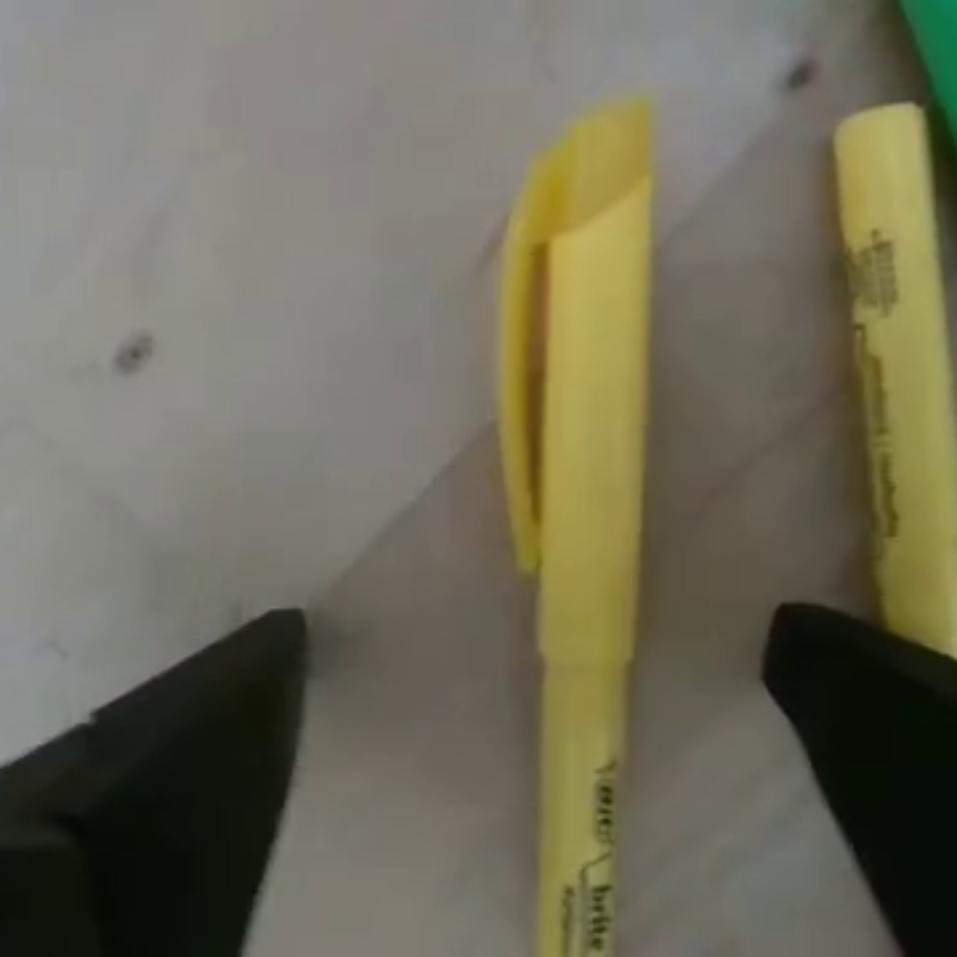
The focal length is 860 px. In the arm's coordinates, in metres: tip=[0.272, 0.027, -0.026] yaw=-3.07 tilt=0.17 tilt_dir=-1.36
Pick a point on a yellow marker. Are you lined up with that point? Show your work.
Yellow marker: at (583, 575)
Where the gripper would land: (541, 637)
Error right in the image ≈ 0.003 m
Error up in the image ≈ 0.013 m
Image right, in the arm's axes = (cos(yaw), sin(yaw)) = (cos(-3.07), sin(-3.07)) = (-0.997, -0.072)
Image up, in the arm's axes = (-sin(yaw), cos(yaw)) = (0.072, -0.997)
Move = error right · image right + error up · image up = 0.003 · (-0.997, -0.072) + 0.013 · (0.072, -0.997) = (-0.002, -0.013) m
New position = tip + move = (0.272, 0.027) + (-0.002, -0.013) = (0.270, 0.014) m
Distance to move = √((-0.002)² + (-0.013)²) = 0.013 m
Lined up (within 0.02 m)? 0.013 < 0.02, so yes
